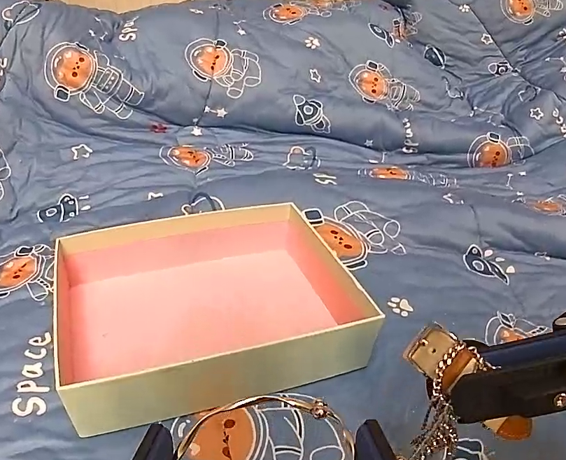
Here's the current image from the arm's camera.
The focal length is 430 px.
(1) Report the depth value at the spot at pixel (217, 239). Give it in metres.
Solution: Approximately 0.355 metres
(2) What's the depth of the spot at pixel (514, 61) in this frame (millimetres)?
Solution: Approximately 687 millimetres
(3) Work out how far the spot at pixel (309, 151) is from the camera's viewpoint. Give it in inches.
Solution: Approximately 23.1 inches
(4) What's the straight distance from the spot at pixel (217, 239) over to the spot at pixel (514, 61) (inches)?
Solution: Approximately 26.9 inches
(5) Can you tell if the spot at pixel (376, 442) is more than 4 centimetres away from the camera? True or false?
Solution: True
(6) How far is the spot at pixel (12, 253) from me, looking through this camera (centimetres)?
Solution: Approximately 34.9 centimetres
